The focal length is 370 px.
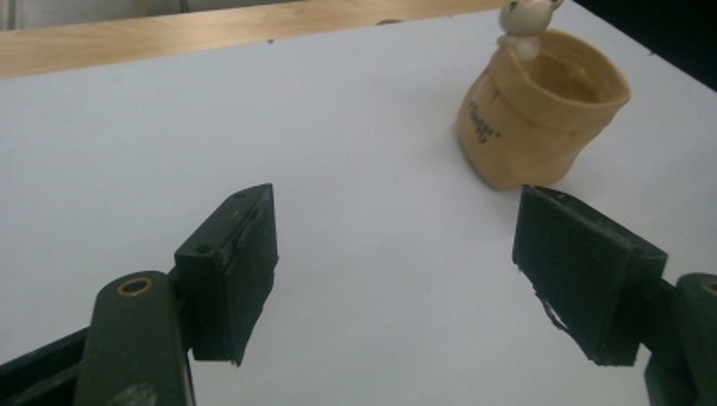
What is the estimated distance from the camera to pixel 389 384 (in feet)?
0.54

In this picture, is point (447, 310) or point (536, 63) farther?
point (536, 63)

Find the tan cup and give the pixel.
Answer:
(541, 115)

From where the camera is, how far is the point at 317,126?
264 mm

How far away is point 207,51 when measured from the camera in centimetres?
29.9

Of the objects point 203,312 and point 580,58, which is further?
point 580,58

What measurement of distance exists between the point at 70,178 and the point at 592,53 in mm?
318

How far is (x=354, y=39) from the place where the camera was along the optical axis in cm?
34.2

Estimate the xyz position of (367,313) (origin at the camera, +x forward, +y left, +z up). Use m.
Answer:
(0.184, -0.005, -0.055)

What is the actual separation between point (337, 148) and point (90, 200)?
14.8 cm

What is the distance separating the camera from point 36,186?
7.93 inches

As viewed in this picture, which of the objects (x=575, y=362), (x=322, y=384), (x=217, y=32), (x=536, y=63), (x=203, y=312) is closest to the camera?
(x=203, y=312)

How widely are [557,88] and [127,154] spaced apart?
277 millimetres

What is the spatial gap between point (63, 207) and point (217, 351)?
7.25 inches

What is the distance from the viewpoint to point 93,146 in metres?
0.22

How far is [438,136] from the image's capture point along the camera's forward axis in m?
0.28

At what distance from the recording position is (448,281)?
0.662 ft

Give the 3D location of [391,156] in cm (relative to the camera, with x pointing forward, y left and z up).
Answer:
(25.5, -2.3, 3.2)
